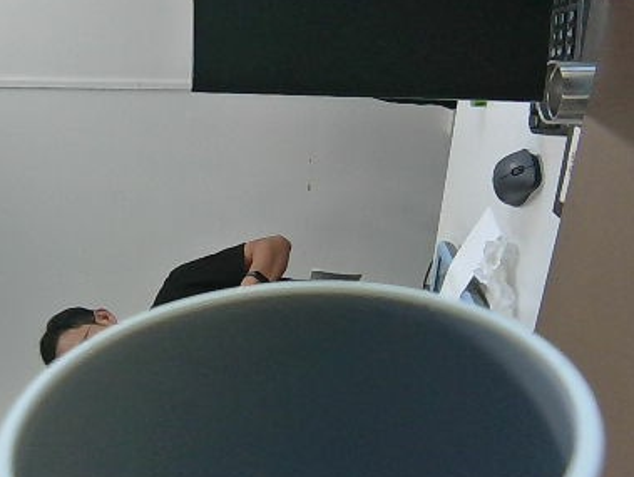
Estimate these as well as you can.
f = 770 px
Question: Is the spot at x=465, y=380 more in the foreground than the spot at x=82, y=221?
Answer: yes

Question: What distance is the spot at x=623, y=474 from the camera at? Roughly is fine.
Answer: 64 cm

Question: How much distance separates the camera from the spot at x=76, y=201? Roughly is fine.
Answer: 271 cm

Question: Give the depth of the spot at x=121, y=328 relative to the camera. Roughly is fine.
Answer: 13 cm

